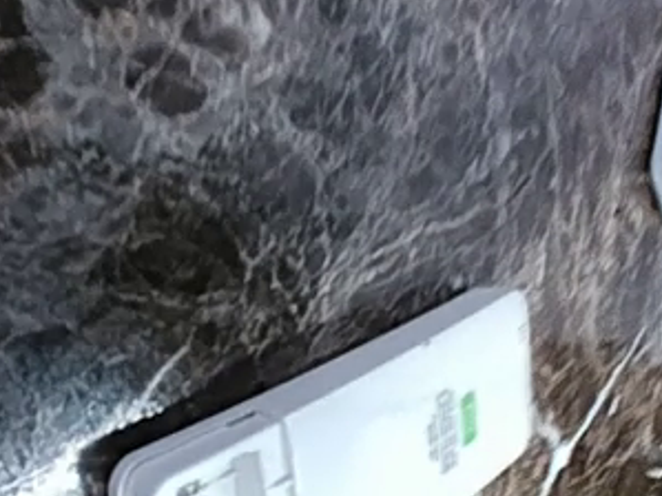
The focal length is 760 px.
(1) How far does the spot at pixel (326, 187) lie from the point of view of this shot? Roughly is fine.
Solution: The spot at pixel (326, 187) sits about 184 mm away.
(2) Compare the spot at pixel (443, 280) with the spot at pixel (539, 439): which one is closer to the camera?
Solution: The spot at pixel (443, 280).
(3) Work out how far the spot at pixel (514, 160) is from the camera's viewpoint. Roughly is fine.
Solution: 252 mm, roughly.
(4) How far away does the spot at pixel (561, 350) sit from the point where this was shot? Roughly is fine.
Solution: About 285 mm.
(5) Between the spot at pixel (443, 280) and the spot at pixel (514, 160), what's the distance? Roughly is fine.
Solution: 57 mm
